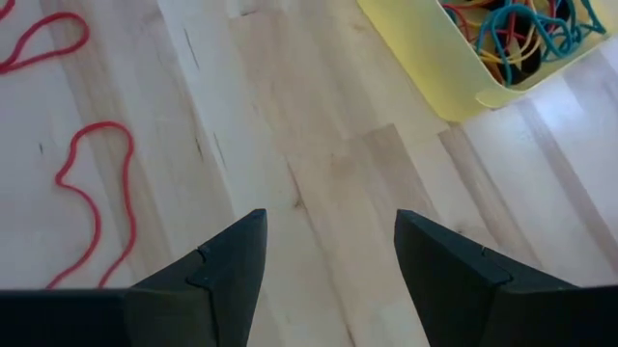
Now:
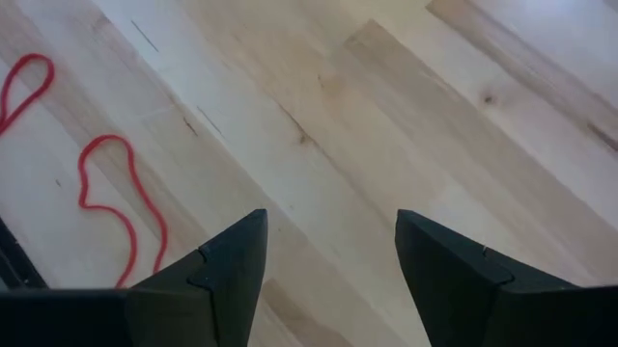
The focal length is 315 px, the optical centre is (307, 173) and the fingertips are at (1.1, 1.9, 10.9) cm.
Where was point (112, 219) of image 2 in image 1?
[82, 206]
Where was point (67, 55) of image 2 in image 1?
[106, 30]
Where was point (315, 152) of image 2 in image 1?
[303, 220]
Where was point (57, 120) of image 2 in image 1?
[70, 86]
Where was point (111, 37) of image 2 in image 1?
[158, 33]
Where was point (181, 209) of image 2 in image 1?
[157, 223]
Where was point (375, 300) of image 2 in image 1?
out of view
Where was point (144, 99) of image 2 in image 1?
[165, 104]
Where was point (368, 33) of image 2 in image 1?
[386, 134]
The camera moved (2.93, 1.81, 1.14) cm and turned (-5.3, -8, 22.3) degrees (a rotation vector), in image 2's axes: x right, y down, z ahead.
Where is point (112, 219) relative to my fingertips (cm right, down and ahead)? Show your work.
Same point in image 1: (82, 206)
Lens distortion: small
With the camera's turn undone = (82, 206) rotated by (5.3, 8, -22.3) degrees = (165, 243)
Disparity in x = 165 - 112 = 53 px
Pixels from centre = 165 - 307 = -142 px
Depth = (focal length · move right - pixels from centre · move ahead) / disparity = (315 · 2.93 - (-142) · 1.14) / 53 = (922.95 - (-161.88)) / 53 = 1084.83 / 53 = 20.5 cm
Right of the camera ≈ -12.9 cm
Down from the camera ≈ 3.0 cm
Offset = (right, down, depth) - fingertips = (-12.9, 3.0, 20.5) - (1.1, 1.9, 10.9) = (-14.0, 1.1, 9.6) cm
Would closing now pinch that exact spot? no
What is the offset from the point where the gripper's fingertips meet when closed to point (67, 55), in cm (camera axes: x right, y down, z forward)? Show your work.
Same point in image 1: (106, 30)
Lens distortion: small
With the camera's turn undone = (106, 30) rotated by (5.3, 8, -22.3) degrees = (116, 84)
Disparity in x = 116 - 67 = 49 px
Pixels from centre = 116 - 307 = -191 px
Depth = (focal length · move right - pixels from centre · move ahead) / disparity = (315 · 2.93 - (-191) · 1.14) / 49 = (922.95 - (-217.74)) / 49 = 1140.69 / 49 = 23.3 cm
Right of the camera ≈ -18.0 cm
Down from the camera ≈ -8.9 cm
Offset = (right, down, depth) - fingertips = (-18.0, -8.9, 23.3) - (1.1, 1.9, 10.9) = (-19.1, -10.8, 12.4) cm
Would closing now pinch that exact spot? no
